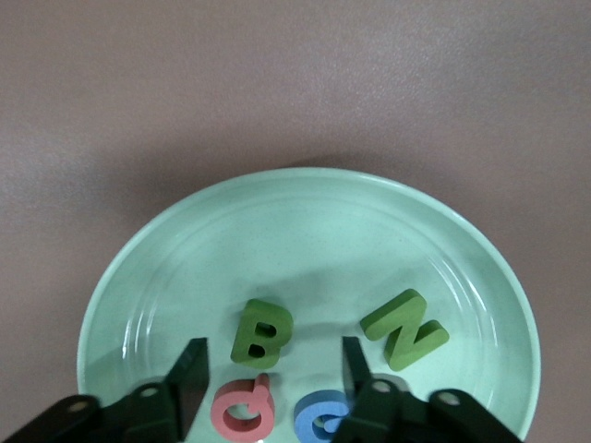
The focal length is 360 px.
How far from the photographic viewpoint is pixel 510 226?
16.0cm

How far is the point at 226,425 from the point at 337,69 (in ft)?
0.573

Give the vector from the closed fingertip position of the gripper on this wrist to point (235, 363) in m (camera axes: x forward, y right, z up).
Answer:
(0.012, -0.020, -0.010)

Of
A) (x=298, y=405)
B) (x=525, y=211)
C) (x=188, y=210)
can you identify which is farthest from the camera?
(x=298, y=405)

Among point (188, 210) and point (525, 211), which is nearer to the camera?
point (188, 210)

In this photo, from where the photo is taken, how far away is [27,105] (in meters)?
0.150

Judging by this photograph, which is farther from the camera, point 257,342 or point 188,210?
point 257,342

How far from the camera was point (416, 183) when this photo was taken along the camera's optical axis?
15.6cm

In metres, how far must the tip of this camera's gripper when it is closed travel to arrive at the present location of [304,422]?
0.044

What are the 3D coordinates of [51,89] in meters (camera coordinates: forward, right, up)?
(0.148, -0.103, 0.056)

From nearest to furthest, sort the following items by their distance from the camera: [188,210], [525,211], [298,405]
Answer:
[188,210] → [525,211] → [298,405]

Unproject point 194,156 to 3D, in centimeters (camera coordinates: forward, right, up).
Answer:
(15.4, -4.5, 2.9)

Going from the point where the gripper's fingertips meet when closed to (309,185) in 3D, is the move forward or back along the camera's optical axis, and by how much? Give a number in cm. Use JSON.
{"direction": "back", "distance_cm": 2.5}

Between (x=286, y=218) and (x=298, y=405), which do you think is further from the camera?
(x=298, y=405)

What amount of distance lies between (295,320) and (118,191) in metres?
0.100

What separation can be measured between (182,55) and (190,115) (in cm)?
2.4

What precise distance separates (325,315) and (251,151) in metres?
0.082

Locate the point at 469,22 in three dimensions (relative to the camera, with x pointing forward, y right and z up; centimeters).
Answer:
(13.9, 6.8, 7.9)

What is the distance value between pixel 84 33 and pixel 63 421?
0.460ft

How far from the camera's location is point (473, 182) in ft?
0.508

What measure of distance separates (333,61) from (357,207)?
0.060 metres

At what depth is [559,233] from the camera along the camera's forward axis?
16.0cm

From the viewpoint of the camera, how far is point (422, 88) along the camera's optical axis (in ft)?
0.477

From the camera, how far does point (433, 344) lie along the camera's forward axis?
0.165 meters

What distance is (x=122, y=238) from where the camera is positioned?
0.540ft

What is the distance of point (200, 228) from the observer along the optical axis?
152 millimetres

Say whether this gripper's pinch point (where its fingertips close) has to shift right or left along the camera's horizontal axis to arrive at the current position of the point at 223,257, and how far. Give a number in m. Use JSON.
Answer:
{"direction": "left", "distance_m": 0.022}
